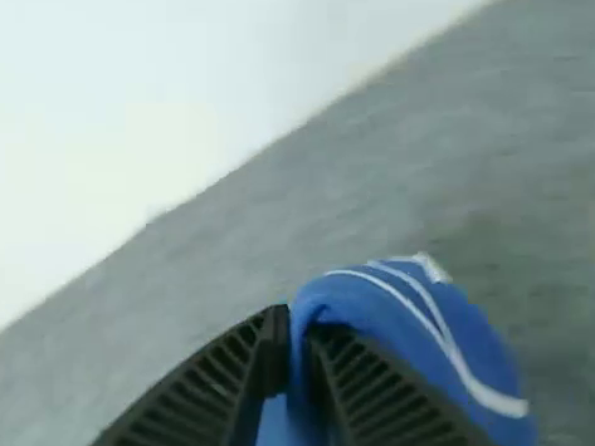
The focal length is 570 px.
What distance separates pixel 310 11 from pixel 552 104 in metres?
0.197

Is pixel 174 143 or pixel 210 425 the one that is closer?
pixel 210 425

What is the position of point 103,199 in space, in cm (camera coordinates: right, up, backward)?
(-16.5, 2.0, -49.5)

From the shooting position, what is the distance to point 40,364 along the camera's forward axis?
496 mm

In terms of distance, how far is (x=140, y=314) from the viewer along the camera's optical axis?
476 millimetres

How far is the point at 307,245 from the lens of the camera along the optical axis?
1.443 feet

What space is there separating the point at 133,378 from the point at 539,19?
429 mm

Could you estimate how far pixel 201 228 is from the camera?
49.2 centimetres

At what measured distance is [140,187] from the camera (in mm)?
500

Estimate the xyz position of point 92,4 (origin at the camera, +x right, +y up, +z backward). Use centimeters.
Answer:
(-13.7, 14.6, -38.9)

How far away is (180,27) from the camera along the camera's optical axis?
421mm

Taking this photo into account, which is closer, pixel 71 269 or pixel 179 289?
pixel 179 289

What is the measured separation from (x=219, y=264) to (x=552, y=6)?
0.340m

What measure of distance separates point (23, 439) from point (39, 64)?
0.293 m

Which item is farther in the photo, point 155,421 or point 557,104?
point 557,104

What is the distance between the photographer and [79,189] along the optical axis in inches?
18.96

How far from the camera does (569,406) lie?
31.7cm

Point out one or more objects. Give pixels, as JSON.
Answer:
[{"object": "blue shirt", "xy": [429, 338]}]
